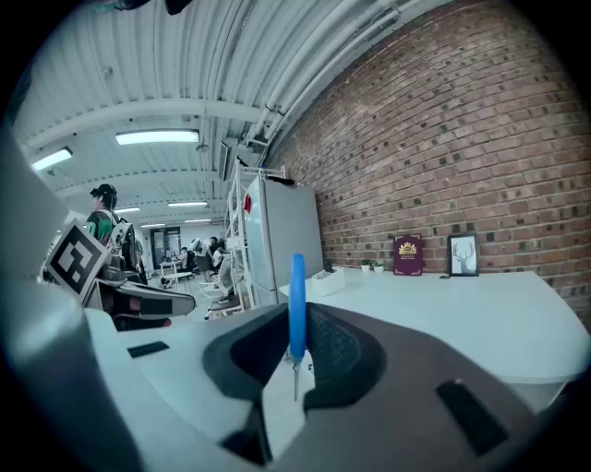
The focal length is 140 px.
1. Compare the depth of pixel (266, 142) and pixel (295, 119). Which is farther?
Out of pixel (266, 142) and pixel (295, 119), the one further from the camera is pixel (266, 142).
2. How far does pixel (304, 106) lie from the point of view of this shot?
The picture puts pixel (304, 106) at a depth of 1.39m.
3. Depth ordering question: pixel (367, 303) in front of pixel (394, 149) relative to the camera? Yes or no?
Yes.
